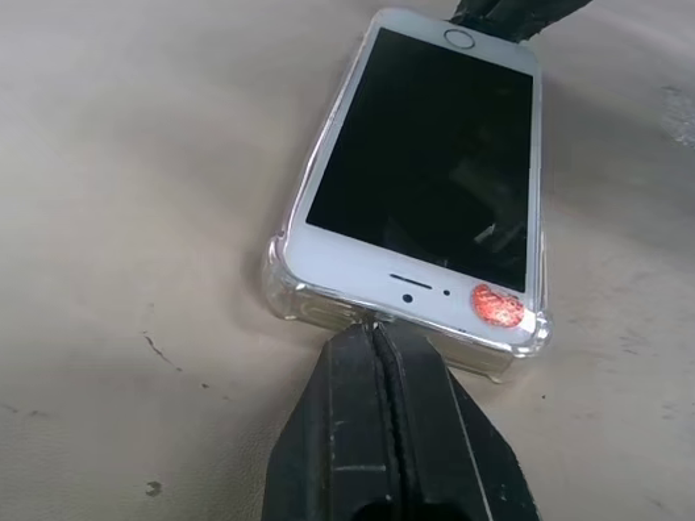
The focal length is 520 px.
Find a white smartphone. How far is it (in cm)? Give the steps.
Position in the image: (461, 242)
Edge pixels: (319, 136), (539, 206)
Size in pixels = √((539 - 319)² + (206 - 136)²) = 231 px
Physical size ≈ 5.8 cm
Distance from the camera = focal length × physical size / size in pixels = 520 × 5.8 / 231 = 13.1 cm
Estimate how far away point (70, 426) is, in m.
0.086
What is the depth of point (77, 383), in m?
0.091
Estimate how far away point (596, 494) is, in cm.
9.5
